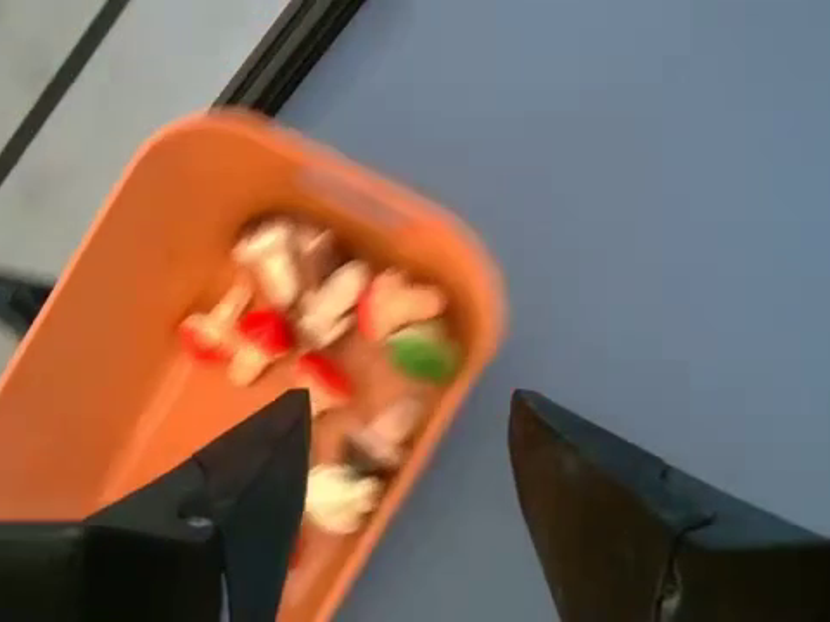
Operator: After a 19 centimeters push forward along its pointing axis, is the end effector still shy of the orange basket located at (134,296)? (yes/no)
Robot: no
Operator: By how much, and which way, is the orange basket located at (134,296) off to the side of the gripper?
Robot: left: 10.5 centimeters
